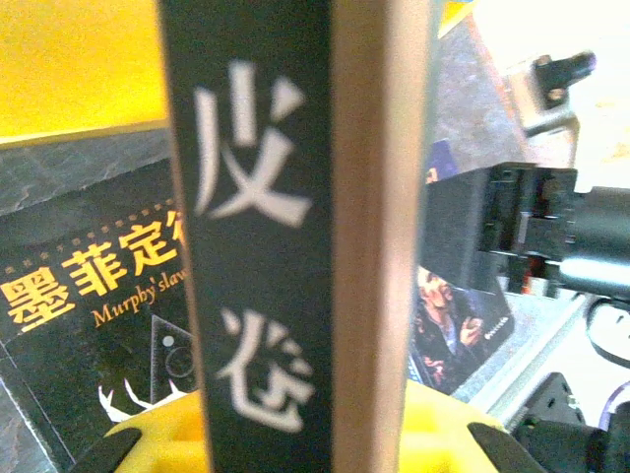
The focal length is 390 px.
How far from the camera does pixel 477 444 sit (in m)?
0.057

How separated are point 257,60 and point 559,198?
6.83 inches

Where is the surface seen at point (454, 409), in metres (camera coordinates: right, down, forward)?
(0.025, 0.030, 0.067)

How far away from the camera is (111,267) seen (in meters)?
0.220

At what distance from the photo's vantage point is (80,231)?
0.712 ft

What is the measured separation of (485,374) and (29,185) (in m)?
0.399

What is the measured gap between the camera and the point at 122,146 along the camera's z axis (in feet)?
0.840

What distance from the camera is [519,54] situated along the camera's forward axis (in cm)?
58.3

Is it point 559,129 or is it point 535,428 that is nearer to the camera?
point 559,129

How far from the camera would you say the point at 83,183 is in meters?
0.238

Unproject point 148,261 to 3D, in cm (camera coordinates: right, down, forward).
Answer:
(-9.7, 1.4, 23.1)

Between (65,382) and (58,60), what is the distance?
19.0 cm

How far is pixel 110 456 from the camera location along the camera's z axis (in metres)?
0.056

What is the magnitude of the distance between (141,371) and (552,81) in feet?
0.886

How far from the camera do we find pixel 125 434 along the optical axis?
0.061 meters

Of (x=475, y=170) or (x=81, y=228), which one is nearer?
(x=475, y=170)
